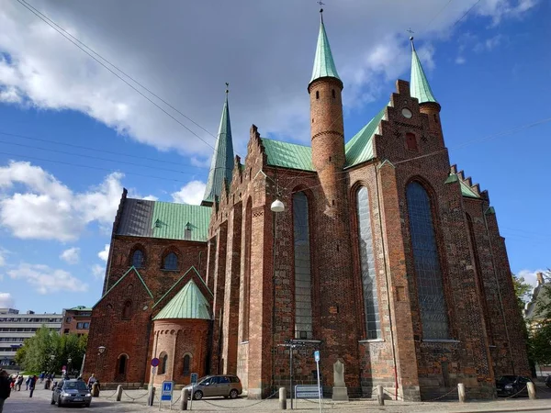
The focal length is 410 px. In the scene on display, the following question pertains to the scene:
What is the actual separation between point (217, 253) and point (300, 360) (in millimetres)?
14168

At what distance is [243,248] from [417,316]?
12.3 meters

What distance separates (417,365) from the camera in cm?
2334

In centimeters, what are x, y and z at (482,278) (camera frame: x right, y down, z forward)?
(1726, 601, 3450)

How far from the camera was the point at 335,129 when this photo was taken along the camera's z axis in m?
30.9

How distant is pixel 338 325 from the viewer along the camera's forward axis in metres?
25.8

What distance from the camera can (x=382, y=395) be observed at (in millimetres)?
20000

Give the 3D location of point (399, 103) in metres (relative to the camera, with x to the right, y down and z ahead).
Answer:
(9.03, -7.55, 30.27)

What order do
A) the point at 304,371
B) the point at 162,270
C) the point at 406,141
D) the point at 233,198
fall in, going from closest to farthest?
the point at 304,371 < the point at 406,141 < the point at 233,198 < the point at 162,270

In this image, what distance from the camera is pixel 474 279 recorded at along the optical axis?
2667cm

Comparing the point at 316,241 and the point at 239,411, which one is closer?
the point at 239,411

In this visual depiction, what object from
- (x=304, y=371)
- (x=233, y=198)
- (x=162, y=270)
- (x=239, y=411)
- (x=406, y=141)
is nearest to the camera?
(x=239, y=411)

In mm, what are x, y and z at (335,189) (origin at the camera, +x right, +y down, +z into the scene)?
(4214, -1190, 29000)

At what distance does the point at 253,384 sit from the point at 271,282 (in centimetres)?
591

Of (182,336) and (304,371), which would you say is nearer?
(304,371)

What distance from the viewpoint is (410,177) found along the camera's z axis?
28.3 meters

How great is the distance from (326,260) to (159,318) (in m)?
14.8

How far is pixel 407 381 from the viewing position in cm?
2227

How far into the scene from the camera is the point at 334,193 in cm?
2889

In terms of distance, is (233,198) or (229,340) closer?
(229,340)

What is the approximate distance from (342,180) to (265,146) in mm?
6648

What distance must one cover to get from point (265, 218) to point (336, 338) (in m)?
8.61

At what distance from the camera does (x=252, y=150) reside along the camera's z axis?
104ft
